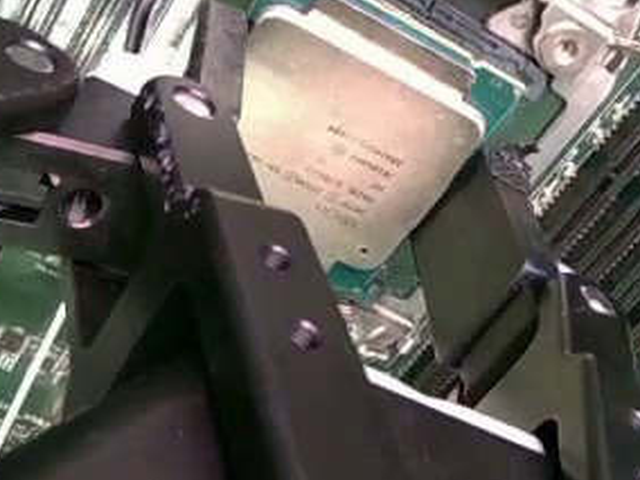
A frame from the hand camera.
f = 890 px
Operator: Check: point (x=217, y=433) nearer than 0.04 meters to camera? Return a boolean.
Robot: false
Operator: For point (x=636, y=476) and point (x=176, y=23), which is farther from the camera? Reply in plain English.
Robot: Between point (x=636, y=476) and point (x=176, y=23), the one lying at greater depth is point (x=176, y=23).
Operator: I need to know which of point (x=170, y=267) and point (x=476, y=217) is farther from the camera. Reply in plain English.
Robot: Of the two, point (x=170, y=267) and point (x=476, y=217), the farther is point (x=476, y=217).
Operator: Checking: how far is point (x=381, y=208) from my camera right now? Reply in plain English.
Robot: The depth of point (x=381, y=208) is 0.155 meters.
